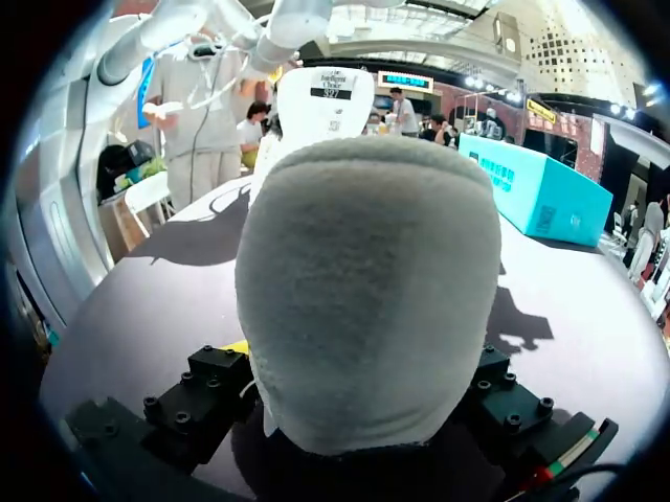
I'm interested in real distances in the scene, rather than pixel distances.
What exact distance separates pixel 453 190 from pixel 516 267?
248 mm

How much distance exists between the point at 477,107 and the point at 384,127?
4005 millimetres

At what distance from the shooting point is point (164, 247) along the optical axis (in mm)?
235

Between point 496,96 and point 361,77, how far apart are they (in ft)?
21.116

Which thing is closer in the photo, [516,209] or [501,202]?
[516,209]

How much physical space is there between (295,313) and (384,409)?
32 millimetres

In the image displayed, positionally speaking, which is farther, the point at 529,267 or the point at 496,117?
the point at 496,117

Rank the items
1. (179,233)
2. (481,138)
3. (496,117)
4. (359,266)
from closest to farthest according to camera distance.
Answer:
1. (359,266)
2. (179,233)
3. (481,138)
4. (496,117)

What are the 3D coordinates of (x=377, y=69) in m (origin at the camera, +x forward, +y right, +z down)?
(4.421, 0.761, -5.185)

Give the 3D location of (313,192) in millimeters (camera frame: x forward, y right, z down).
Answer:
(44, -7, -13)

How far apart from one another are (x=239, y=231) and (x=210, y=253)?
0.056 metres

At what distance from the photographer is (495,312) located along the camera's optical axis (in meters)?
0.157

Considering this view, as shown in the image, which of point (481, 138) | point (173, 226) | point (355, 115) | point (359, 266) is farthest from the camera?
point (481, 138)

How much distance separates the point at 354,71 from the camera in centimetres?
12.1

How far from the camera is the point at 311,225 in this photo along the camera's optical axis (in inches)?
1.74

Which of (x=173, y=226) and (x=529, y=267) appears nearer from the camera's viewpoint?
(x=529, y=267)

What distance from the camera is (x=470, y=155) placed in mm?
463

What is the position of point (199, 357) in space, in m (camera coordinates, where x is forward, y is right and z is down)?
(0.066, -0.059, 0.040)

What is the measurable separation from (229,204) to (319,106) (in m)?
0.302

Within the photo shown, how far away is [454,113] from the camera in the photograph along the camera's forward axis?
4494 mm

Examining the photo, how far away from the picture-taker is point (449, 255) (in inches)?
1.69

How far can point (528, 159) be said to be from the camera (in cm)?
25.0

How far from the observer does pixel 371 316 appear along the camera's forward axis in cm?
4.4
